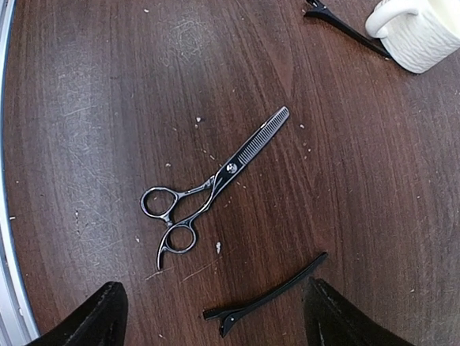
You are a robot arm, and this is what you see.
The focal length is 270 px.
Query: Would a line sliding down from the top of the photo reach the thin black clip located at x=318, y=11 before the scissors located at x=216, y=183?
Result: Yes.
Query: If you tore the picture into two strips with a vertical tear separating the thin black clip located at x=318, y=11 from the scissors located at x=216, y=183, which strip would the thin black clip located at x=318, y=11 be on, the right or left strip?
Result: Right.
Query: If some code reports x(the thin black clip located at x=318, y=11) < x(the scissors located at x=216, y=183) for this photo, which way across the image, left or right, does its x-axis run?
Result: Left.
